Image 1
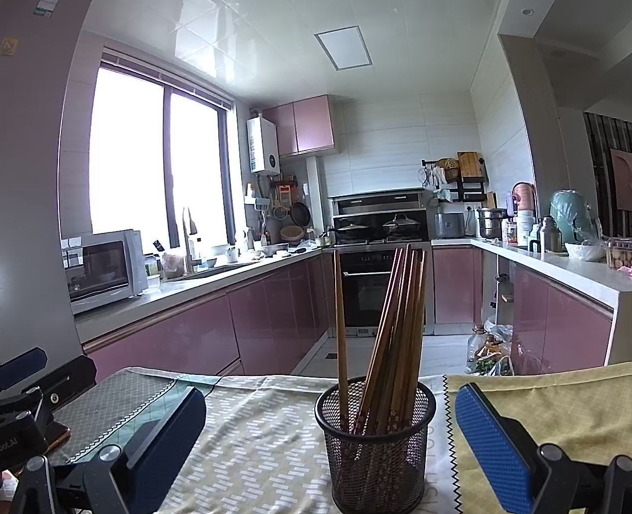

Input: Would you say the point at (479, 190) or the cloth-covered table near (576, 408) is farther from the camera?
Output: The point at (479, 190)
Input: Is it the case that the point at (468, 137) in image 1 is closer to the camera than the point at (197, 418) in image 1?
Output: Nope
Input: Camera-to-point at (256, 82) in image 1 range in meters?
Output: ~2.32 meters
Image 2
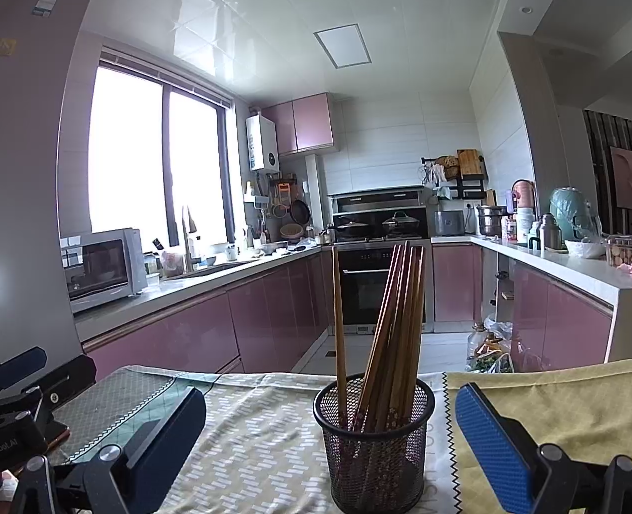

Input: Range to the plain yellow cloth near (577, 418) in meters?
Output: ~0.21 meters
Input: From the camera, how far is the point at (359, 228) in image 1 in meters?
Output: ~2.67 meters
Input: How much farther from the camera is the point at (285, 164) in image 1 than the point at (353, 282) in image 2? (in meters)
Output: 0.57 meters
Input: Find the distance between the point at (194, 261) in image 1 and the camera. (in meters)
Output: ~1.77 meters
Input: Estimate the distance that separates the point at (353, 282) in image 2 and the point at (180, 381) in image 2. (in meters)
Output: ~2.16 meters
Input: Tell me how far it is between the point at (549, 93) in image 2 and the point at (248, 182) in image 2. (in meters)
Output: ~2.42 meters
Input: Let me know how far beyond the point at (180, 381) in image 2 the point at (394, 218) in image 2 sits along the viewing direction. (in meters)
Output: ~2.11 meters
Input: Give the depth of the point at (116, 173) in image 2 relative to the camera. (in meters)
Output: ~1.44 meters
